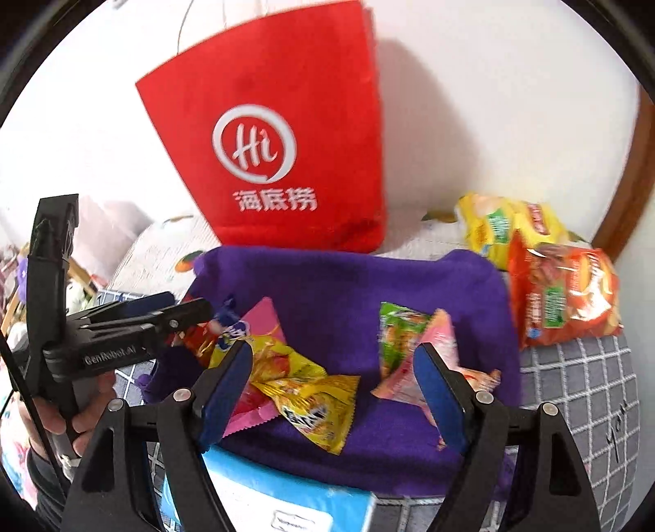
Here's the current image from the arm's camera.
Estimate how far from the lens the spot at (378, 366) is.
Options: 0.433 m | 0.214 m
0.214 m
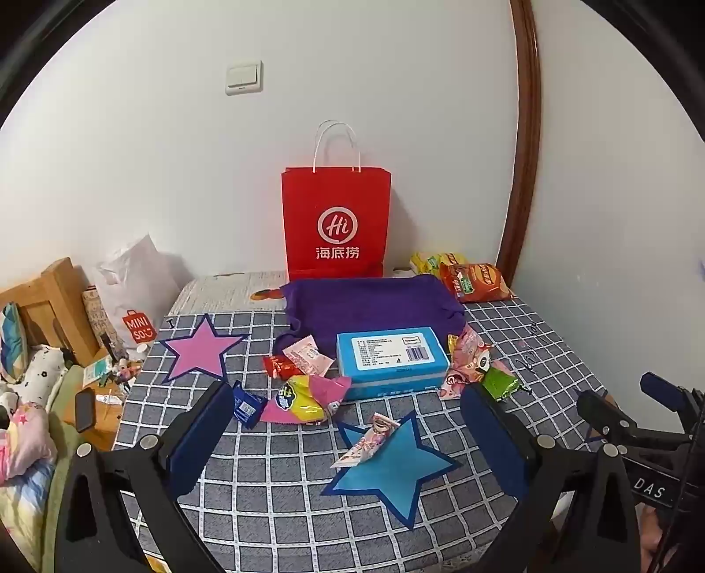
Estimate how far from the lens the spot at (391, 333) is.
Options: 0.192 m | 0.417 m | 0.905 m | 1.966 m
0.417 m
